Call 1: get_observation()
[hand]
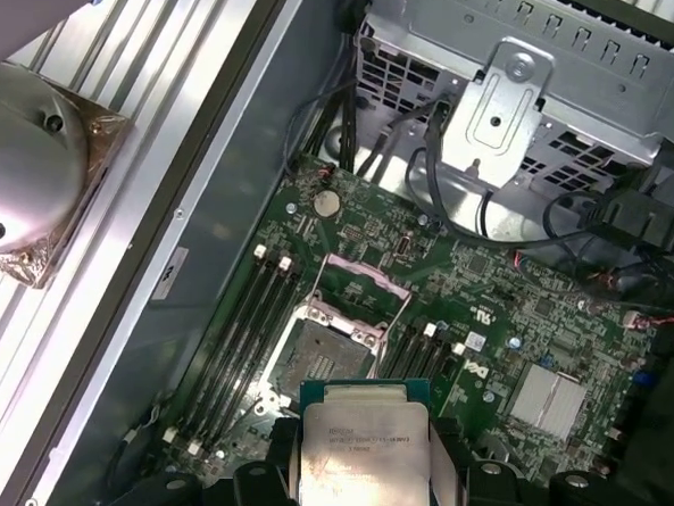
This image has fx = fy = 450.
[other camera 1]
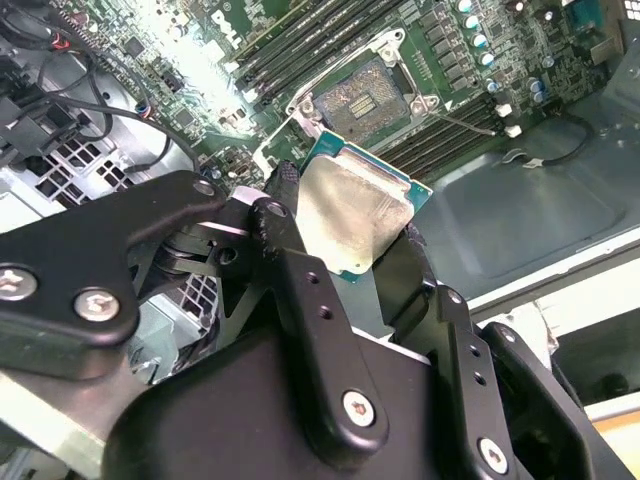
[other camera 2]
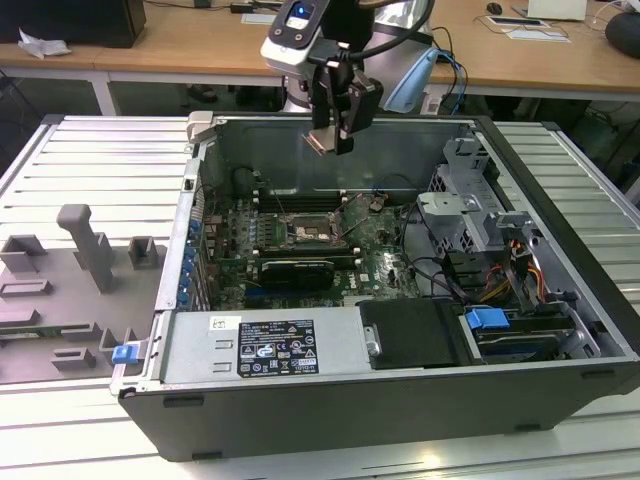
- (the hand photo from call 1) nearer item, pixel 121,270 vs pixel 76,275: pixel 121,270
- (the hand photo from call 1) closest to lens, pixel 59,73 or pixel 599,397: pixel 599,397
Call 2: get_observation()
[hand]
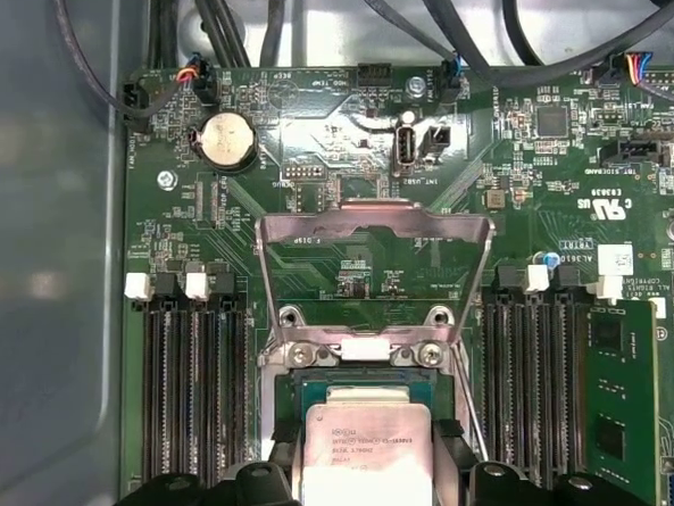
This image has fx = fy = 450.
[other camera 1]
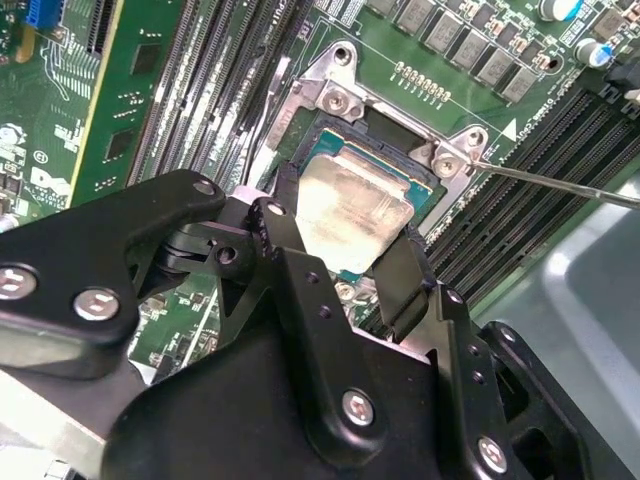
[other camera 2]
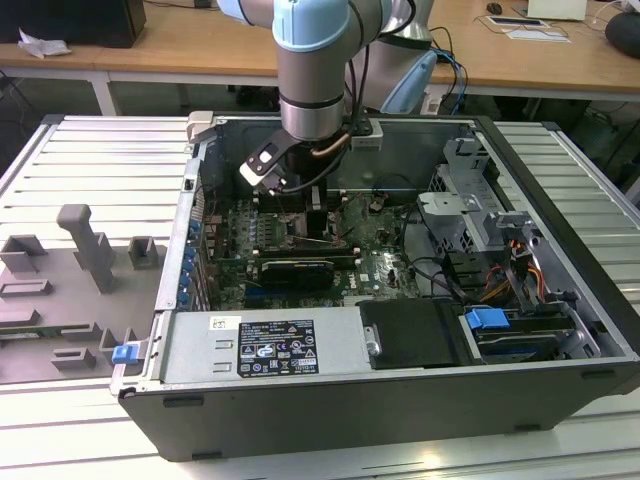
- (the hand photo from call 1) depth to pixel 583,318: 13.2 in
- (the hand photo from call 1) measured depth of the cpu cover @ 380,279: 13.3 in
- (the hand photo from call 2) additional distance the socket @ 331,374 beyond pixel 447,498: 1.3 in
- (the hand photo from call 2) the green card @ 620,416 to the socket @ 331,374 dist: 3.7 in
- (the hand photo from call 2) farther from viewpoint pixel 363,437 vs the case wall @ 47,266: pixel 363,437
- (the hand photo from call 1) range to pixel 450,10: 10.8 in
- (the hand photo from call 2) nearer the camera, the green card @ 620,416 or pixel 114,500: the green card @ 620,416
